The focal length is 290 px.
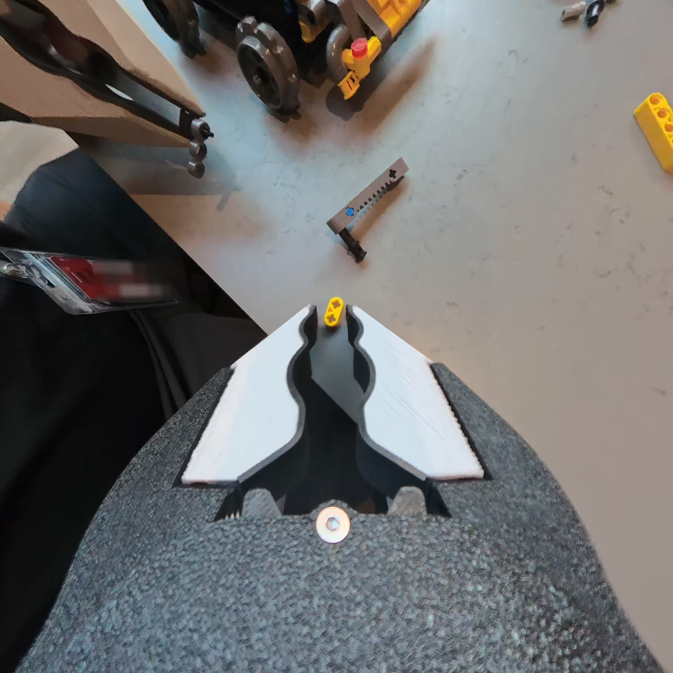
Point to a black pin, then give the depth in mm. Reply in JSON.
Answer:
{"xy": [352, 247], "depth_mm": 154}

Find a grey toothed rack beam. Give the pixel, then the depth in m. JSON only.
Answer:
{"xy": [368, 201], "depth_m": 0.152}

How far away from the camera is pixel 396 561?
4.7 cm

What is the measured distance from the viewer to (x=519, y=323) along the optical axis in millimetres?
147

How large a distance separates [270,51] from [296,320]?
5.34 inches

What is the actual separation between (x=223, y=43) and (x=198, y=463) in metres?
0.25

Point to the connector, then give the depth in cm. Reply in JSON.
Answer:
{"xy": [197, 154], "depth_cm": 13.5}

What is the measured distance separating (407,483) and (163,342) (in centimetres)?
27.2

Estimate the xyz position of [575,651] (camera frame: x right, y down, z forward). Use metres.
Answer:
(0.032, 0.042, 0.039)

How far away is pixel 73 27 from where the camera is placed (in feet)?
0.35

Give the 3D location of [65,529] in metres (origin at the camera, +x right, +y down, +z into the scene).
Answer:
(-0.165, 0.117, 0.175)

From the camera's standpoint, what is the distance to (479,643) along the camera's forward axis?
0.128 feet

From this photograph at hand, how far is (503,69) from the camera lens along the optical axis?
0.17 m

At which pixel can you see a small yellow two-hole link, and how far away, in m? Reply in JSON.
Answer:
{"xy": [334, 311], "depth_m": 0.152}

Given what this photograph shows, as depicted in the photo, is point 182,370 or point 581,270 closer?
point 581,270

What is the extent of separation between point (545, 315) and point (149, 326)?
0.997ft

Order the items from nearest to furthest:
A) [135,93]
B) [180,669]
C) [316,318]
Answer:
1. [180,669]
2. [316,318]
3. [135,93]

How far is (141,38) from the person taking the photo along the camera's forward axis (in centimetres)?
11.1

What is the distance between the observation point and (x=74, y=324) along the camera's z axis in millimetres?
216

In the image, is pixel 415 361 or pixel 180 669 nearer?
pixel 180 669

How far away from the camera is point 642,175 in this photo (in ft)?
0.49

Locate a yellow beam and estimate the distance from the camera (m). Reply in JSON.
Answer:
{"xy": [661, 131], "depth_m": 0.144}
